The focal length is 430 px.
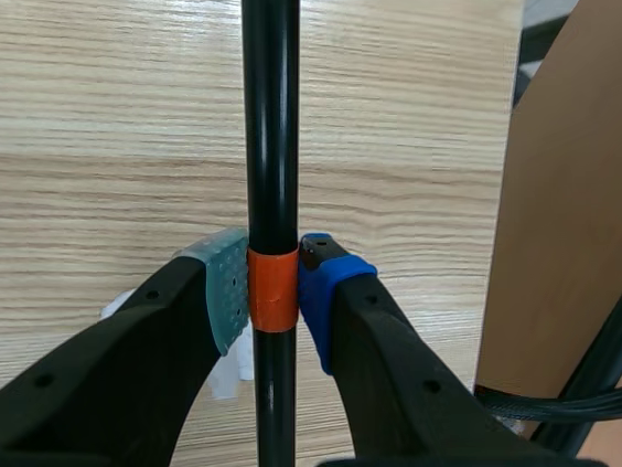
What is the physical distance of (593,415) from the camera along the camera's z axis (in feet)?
0.952

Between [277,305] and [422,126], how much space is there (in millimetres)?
146

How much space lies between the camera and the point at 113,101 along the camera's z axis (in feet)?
0.604

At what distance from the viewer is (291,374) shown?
12.3cm

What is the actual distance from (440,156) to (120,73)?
158mm

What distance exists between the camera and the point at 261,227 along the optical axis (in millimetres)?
107

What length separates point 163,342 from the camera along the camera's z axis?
82 mm

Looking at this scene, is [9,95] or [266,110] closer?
[266,110]

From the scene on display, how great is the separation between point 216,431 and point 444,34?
0.777 ft

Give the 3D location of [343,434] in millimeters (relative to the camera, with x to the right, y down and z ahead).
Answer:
(19, 118, 252)

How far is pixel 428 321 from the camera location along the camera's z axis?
24.9cm

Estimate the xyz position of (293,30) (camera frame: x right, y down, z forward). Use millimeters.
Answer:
(-4, -43, 92)

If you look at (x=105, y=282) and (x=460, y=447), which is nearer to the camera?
(x=460, y=447)

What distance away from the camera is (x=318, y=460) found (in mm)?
252

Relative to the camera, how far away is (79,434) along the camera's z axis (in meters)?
0.061

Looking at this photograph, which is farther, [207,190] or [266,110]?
[207,190]

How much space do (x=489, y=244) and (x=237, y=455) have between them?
0.185m

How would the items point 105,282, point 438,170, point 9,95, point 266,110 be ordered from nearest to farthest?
1. point 266,110
2. point 9,95
3. point 105,282
4. point 438,170

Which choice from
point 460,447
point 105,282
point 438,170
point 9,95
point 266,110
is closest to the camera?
point 460,447

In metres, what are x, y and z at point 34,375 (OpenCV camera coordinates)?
(-0.040, 0.021, 0.063)

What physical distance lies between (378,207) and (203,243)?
0.135 m

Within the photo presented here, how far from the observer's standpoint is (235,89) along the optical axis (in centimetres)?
19.6

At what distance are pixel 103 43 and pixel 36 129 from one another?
0.045 metres
